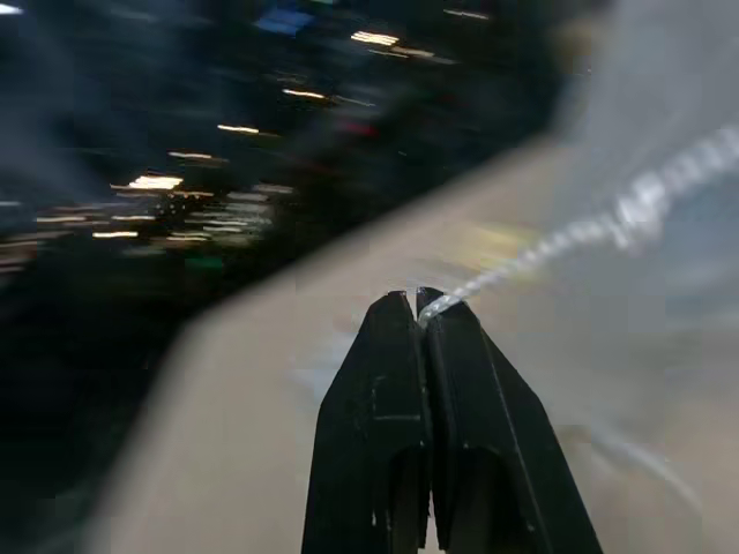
The camera depth at the spot at (494, 159) is 31.3 inches.
A straight line from the spot at (495, 419) to the spot at (383, 411) would be 0.6 inches long.
Measured in 3D, the distance from the spot at (402, 215) to the spot at (479, 345) is 28.8 inches.
